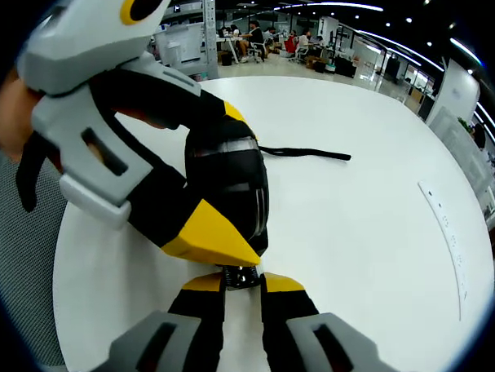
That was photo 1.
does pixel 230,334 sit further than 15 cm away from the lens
Nope.
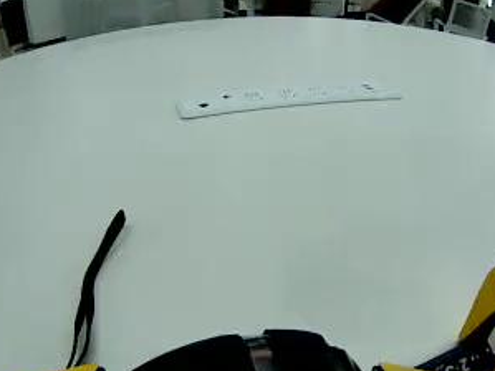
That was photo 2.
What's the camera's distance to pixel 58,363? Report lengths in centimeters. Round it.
15
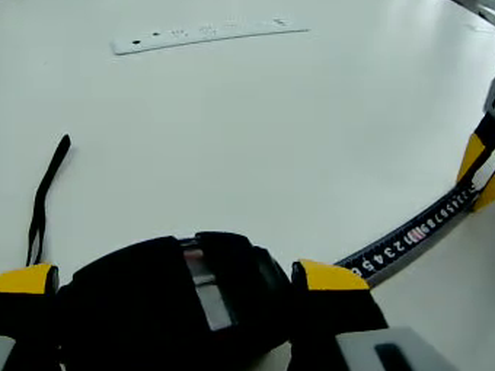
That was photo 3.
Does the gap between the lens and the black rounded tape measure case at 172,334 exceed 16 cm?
Nope.
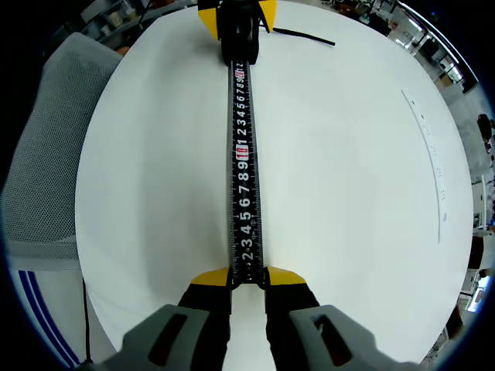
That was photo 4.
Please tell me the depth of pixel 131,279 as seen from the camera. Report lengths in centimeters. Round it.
12
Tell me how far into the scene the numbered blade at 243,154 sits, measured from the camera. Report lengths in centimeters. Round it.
13
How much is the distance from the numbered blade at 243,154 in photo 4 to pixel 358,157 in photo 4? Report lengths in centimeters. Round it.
12
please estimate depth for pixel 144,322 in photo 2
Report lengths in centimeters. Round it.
17
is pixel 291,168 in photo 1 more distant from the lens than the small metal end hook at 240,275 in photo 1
Yep.
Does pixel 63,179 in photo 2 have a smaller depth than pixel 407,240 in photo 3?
Nope.
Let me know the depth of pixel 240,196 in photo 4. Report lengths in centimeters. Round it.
12
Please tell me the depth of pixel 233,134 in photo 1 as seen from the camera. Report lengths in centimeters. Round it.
9
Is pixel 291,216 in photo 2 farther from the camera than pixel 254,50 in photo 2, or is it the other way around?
pixel 254,50 in photo 2
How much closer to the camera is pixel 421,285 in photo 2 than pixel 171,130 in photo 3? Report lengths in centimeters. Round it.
5
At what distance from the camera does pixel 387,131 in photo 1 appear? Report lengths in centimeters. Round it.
28
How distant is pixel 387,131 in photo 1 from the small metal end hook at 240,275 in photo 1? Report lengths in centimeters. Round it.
41
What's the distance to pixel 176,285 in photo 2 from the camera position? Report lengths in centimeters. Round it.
19
